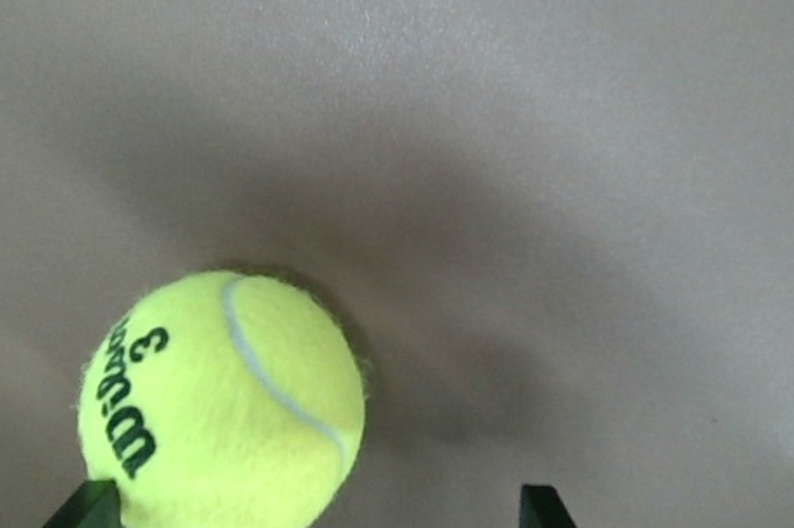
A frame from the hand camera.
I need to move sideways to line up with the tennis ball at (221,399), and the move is 2.1 cm left.
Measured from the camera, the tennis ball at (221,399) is 14.2 cm away.
